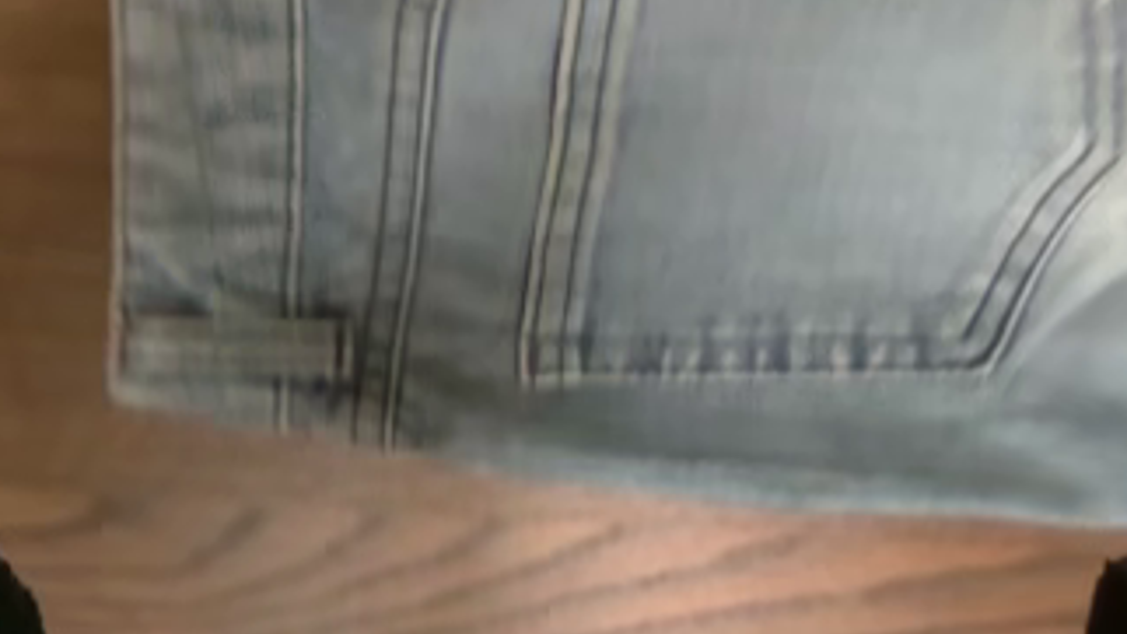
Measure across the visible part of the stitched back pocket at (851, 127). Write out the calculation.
Physical size ≈ 13.7 cm
Edges: (554, 96), (1114, 155)
Size in pixels = √((1114 - 554)² + (155 - 96)²) = 563 px
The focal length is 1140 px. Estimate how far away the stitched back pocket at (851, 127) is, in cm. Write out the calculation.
Distance = focal length · physical size / size in pixels = 1140 · 13.7 / 563 = 27.7 cm
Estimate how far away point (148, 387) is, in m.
0.28
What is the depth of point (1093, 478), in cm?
29.9
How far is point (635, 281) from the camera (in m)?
0.28
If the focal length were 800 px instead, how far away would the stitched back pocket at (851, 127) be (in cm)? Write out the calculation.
Distance = focal length · physical size / size in pixels = 800 · 13.7 / 563 = 19.5 cm
